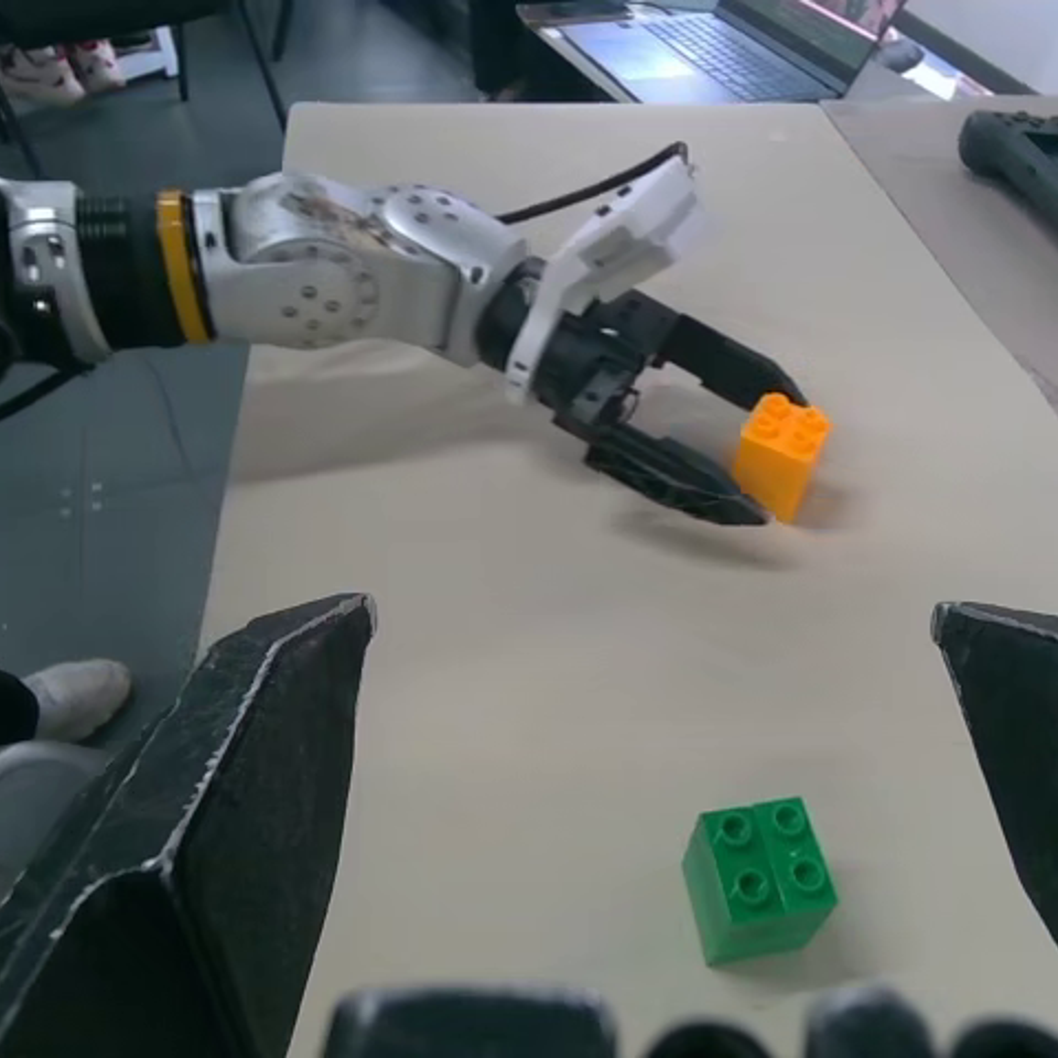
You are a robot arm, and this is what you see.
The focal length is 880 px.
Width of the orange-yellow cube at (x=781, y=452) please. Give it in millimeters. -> 32
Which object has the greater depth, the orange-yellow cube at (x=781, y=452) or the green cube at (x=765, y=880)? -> orange-yellow cube
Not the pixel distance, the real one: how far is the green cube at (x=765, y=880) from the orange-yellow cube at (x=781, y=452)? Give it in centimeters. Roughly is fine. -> 17
